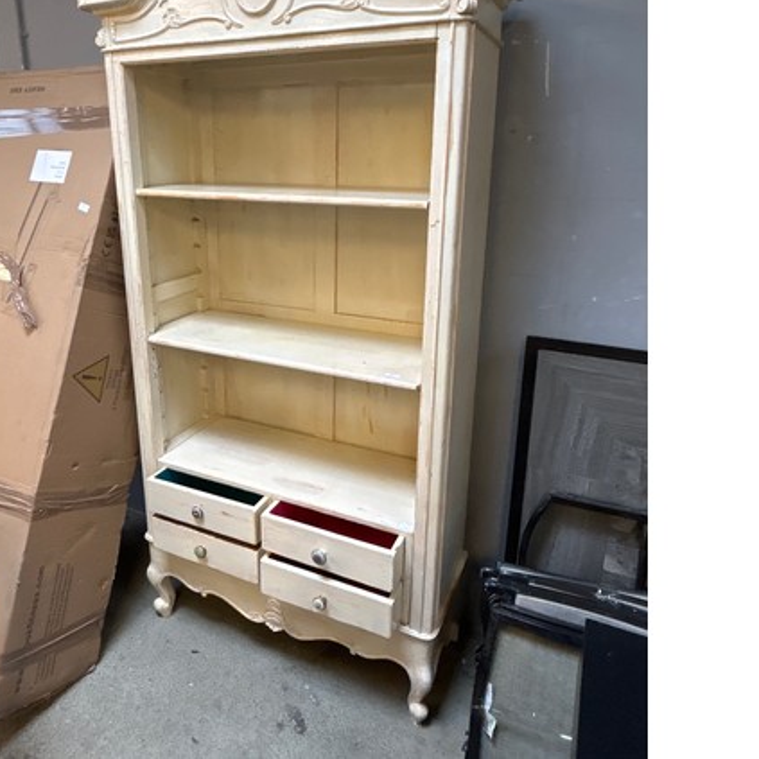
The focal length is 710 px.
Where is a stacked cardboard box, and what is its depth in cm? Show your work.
Pixel: (45, 375)
Edges: (40, 698), (45, 74)
Span in the image = √((45 − 40)² + (698 − 74)²) = 624 px
Physical span ≈ 190.9 cm
Distance = focal length × physical span / span in the image = 710 × 190.9 / 624 = 217.2 cm
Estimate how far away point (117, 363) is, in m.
2.283
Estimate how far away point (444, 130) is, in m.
1.638
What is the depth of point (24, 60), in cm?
270.7
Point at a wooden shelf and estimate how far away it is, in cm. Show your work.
Pixel: (291, 194)
Edges: (137, 191), (427, 198)
Span in the image = √((427 − 137)² + (198 − 191)²) = 290 px
Physical span ≈ 76.8 cm
Distance = focal length × physical span / span in the image = 710 × 76.8 / 290 = 188.0 cm
